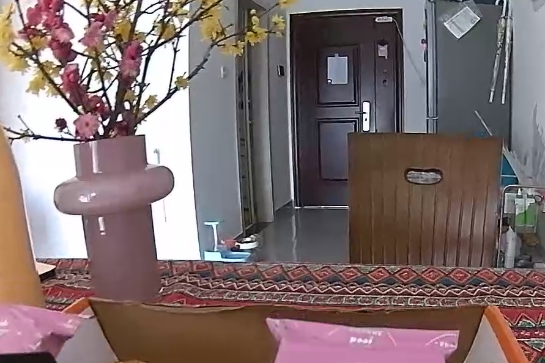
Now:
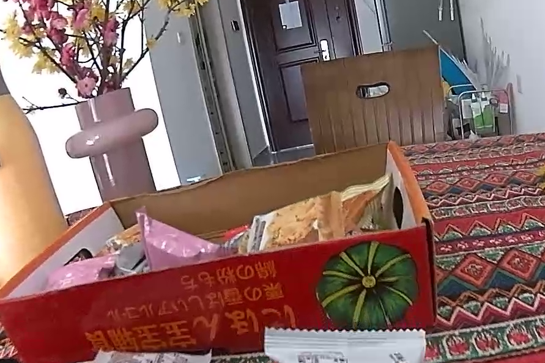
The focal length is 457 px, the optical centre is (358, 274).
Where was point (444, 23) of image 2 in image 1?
[494, 105]
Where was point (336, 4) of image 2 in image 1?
[384, 67]
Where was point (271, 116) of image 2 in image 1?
[301, 169]
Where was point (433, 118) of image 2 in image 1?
[485, 217]
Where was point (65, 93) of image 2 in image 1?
[64, 126]
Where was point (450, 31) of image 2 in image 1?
[499, 114]
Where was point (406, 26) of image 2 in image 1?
[455, 102]
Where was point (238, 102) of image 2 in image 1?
[270, 151]
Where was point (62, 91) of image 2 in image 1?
[61, 123]
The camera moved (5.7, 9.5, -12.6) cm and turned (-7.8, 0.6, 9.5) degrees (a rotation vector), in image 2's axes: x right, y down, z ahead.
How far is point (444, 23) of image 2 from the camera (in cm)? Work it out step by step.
Match in image 1: (494, 105)
Lens distortion: too large to triangulate
Depth ≈ 270.8 cm
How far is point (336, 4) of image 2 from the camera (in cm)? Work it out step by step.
Match in image 1: (384, 67)
Lens distortion: too large to triangulate
Depth ≈ 414.3 cm
